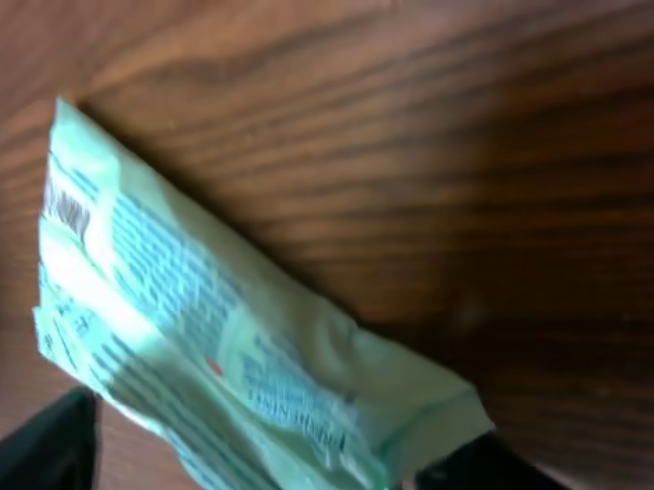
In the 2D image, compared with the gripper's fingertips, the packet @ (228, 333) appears higher.
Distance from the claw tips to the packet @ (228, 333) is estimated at 0.018 m.
